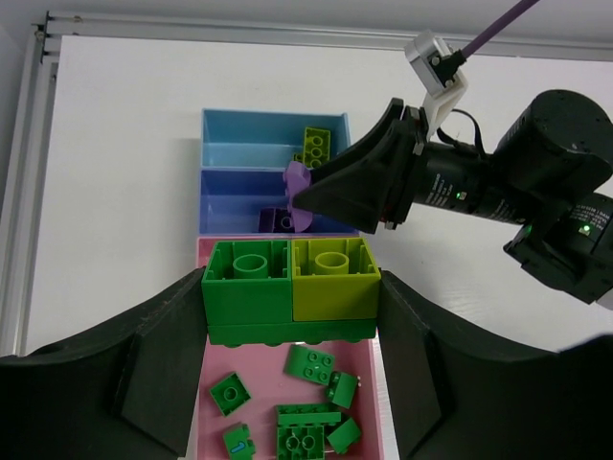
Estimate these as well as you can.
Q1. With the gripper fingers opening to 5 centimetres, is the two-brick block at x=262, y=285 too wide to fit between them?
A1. no

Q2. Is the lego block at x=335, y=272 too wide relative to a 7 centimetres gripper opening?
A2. no

